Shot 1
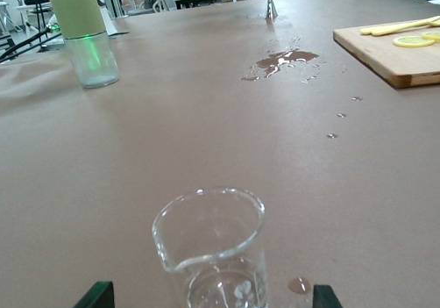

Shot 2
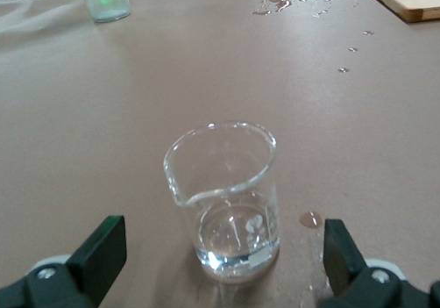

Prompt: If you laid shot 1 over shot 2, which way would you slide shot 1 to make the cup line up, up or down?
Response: up

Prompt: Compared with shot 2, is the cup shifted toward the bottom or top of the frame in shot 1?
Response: bottom

